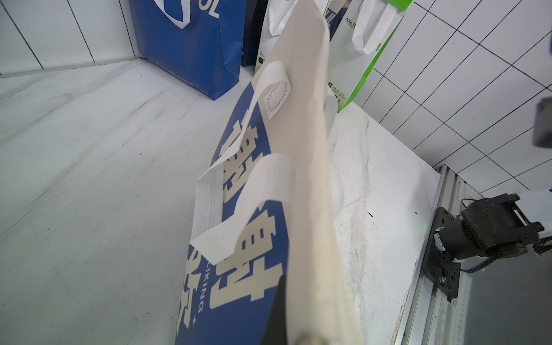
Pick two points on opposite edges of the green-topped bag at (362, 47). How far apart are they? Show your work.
Physical size ~ 12.2 cm
Endpoints: (335, 31), (378, 57)
Size in pixels = sqrt((378 - 335)**2 + (57 - 31)**2) = 50 px
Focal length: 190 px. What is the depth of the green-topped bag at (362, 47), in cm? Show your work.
Depth = focal length * physical size / size in pixels = 190 * 12.2 / 50 = 46.4 cm
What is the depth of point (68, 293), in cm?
20.2
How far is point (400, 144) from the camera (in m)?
0.59
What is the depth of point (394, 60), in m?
0.57
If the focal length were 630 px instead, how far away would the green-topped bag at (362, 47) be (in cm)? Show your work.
Depth = focal length * physical size / size in pixels = 630 * 12.2 / 50 = 153.7 cm
